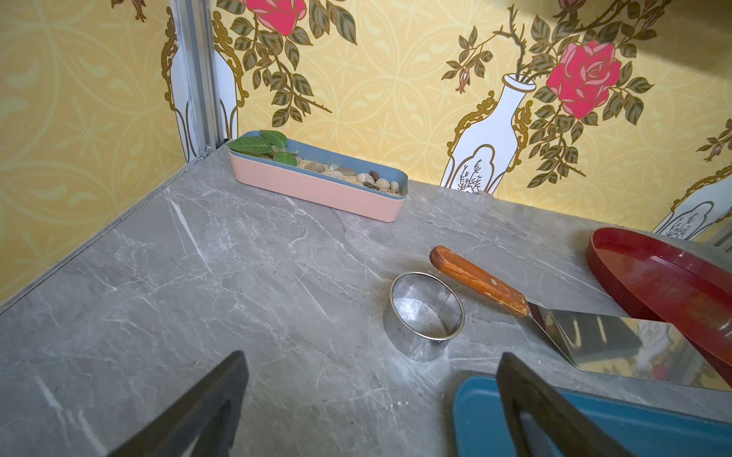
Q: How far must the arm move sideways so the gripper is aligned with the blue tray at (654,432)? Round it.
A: For the blue tray at (654,432): 25 cm to the right.
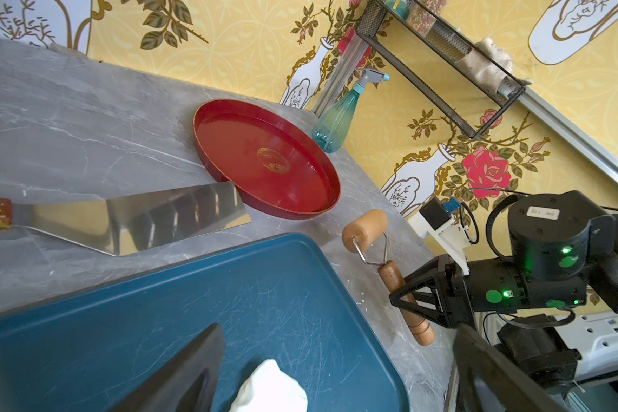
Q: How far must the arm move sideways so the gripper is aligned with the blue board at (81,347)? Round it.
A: For the blue board at (81,347): 19 cm to the left.
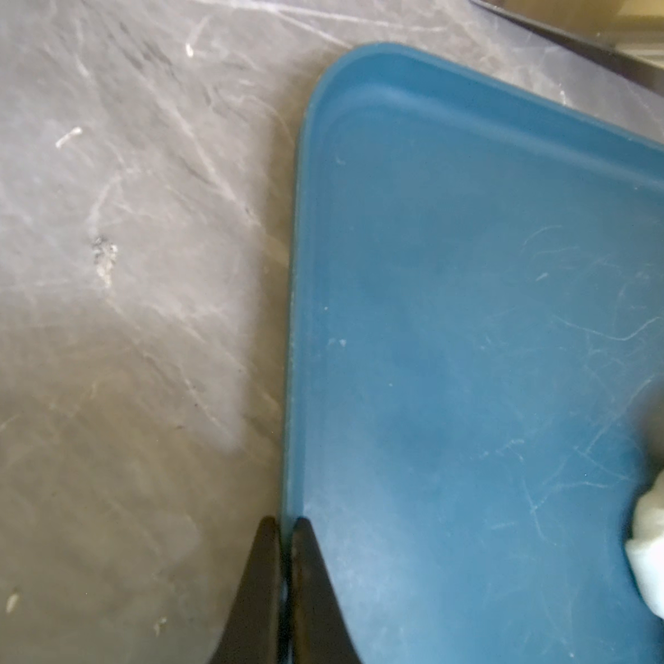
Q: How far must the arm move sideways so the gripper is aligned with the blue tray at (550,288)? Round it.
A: For the blue tray at (550,288): 10 cm to the right.
